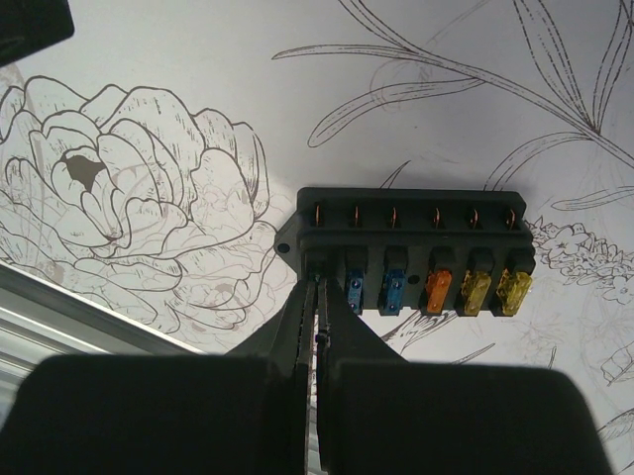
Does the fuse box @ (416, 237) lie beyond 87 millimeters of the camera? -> yes
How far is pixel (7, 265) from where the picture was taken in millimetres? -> 186 millimeters
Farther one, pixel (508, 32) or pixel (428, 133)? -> pixel (428, 133)
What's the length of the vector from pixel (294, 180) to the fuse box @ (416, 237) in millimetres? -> 54 millimeters
